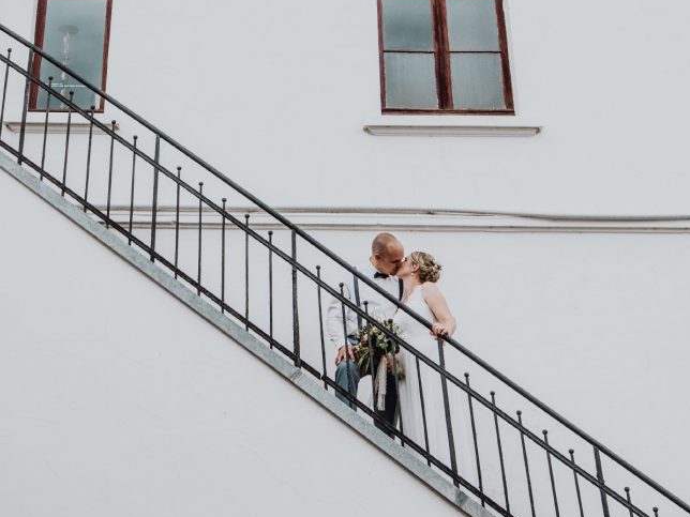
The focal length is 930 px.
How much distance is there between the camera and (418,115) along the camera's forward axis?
7.25m

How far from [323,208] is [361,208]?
29 centimetres

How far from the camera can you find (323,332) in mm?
5956

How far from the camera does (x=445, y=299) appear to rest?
6.32 m

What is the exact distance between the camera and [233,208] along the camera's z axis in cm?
690

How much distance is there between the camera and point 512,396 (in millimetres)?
6467

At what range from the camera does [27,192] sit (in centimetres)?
550

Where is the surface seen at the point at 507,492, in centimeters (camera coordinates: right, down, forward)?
(99, 144, 570)

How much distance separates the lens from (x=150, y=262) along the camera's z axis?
5356 mm

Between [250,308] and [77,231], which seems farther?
[250,308]

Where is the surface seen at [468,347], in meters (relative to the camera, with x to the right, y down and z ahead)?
(0.88, 0.63, 6.58)

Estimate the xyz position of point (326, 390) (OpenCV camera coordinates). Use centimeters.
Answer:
(-10, 72, 517)

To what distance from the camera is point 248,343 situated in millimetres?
5141

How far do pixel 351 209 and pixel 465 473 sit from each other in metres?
2.06

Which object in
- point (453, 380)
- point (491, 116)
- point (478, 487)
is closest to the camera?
point (453, 380)

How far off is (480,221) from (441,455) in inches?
72.3

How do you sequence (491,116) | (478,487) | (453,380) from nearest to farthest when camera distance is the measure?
(453,380) → (478,487) → (491,116)

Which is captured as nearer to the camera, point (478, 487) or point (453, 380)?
point (453, 380)

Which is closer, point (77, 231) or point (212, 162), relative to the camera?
point (77, 231)

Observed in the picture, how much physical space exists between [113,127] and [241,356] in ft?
8.53

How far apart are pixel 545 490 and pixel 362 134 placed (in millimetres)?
2955

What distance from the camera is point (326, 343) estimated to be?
6.67m

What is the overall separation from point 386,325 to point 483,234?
166 cm
